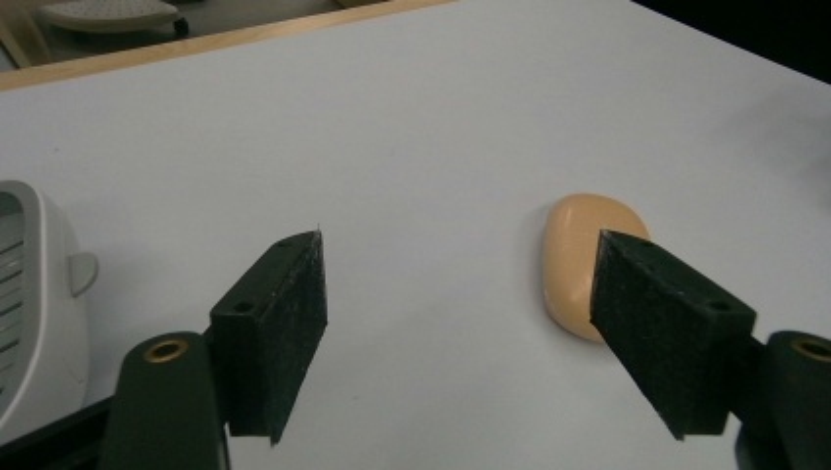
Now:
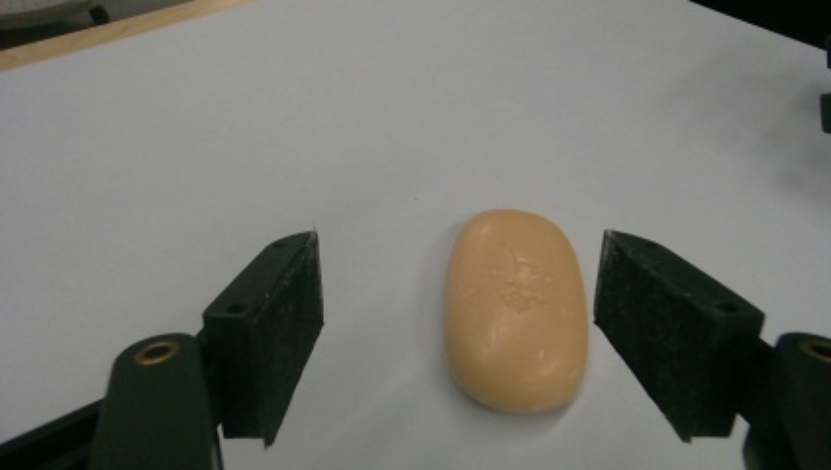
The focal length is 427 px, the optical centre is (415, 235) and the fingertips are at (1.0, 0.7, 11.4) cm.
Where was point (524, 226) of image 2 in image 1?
[604, 209]
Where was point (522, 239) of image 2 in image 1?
[602, 220]
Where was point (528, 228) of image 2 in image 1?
[607, 211]
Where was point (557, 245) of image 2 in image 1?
[633, 225]
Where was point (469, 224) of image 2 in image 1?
[557, 205]
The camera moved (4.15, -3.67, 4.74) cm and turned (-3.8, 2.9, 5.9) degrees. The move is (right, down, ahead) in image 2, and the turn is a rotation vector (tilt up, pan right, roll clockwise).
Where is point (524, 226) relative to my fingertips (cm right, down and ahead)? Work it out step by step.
In image 1: (604, 209)
Lens distortion: small
With the camera's turn undone = (604, 209) rotated by (3.8, -2.9, -5.9) degrees = (575, 163)
Parallax in y = 163 - 226 = -63 px
Pixels from centre = 163 - 235 = -72 px
Depth = (focal length * move down - pixels from centre * move ahead) / parallax = (427 * (-3.67) - (-72) * 4.74) / (-63) = (-1567.09 - (-341.28)) / (-63) = -1225.81 / (-63) = 19.5 cm
Right of the camera = (x - centre x) * depth / focal length = (524 - 415) * 19.5 / 427 = 5.0 cm
Down from the camera = (y - centre y) * depth / focal length = (226 - 235) * 19.5 / 427 = -0.4 cm
From the fingertips = (right, down, depth) - fingertips = (5.0, -0.4, 19.5) - (1.0, 0.7, 11.4) = (4.0, -1.1, 8.1) cm
Would the fingertips close on that exact spot? no
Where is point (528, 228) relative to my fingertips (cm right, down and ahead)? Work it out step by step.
In image 1: (607, 211)
Lens distortion: small
With the camera's turn undone = (607, 211) rotated by (3.8, -2.9, -5.9) degrees = (578, 165)
Parallax in y = 165 - 228 = -63 px
Pixels from centre = 165 - 235 = -70 px
Depth = (focal length * move down - pixels from centre * move ahead) / parallax = (427 * (-3.67) - (-70) * 4.74) / (-63) = (-1567.09 - (-331.8)) / (-63) = -1235.29 / (-63) = 19.6 cm
Right of the camera = (x - centre x) * depth / focal length = (528 - 415) * 19.6 / 427 = 5.2 cm
Down from the camera = (y - centre y) * depth / focal length = (228 - 235) * 19.6 / 427 = -0.3 cm
From the fingertips = (right, down, depth) - fingertips = (5.2, -0.3, 19.6) - (1.0, 0.7, 11.4) = (4.2, -1.0, 8.2) cm
Would the fingertips close on that exact spot? no
